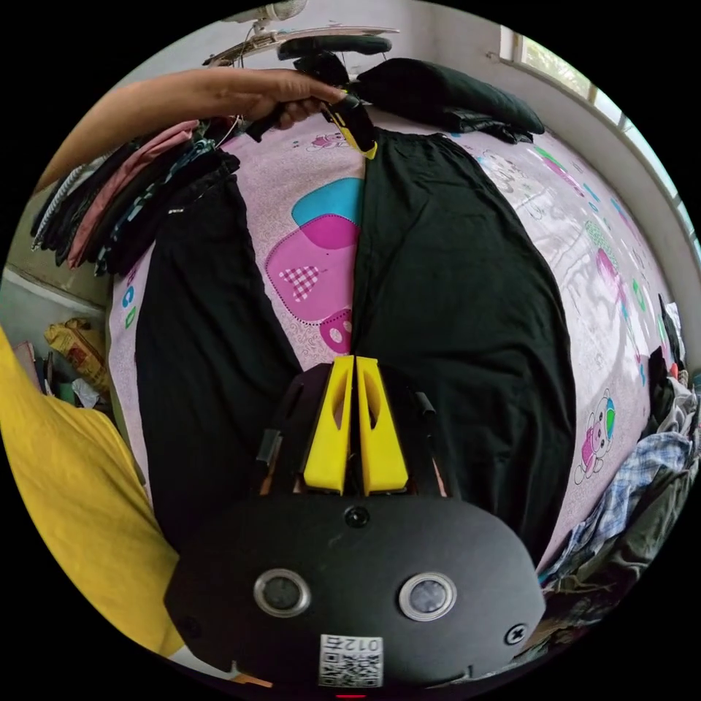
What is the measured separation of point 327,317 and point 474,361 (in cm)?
12.3

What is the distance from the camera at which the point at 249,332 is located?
17.0 cm

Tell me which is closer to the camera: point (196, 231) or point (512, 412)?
point (512, 412)

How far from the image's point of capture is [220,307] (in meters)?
0.177

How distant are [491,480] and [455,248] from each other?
206 millimetres

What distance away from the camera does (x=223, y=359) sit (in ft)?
0.548

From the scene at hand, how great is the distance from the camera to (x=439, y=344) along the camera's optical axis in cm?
14.7

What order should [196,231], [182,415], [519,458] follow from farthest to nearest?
[196,231] > [182,415] > [519,458]

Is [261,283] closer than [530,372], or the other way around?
[530,372]

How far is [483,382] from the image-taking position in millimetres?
137

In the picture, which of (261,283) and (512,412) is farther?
(261,283)

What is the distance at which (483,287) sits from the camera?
0.501ft

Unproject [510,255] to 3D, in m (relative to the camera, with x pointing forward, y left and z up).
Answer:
(0.158, -0.167, 0.105)

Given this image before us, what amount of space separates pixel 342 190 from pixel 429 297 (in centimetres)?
17.1

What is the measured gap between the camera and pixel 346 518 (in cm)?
4.4

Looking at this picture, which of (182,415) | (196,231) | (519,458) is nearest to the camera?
(519,458)

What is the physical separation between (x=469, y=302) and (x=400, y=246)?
80 millimetres

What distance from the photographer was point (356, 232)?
0.595ft

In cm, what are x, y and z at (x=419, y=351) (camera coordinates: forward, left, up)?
(14.8, -5.2, 0.3)

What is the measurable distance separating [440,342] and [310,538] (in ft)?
0.478

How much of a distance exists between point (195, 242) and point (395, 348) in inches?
11.33

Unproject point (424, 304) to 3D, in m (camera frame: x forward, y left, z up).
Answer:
(0.155, -0.061, 0.041)

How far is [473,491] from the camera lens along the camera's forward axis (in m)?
0.123
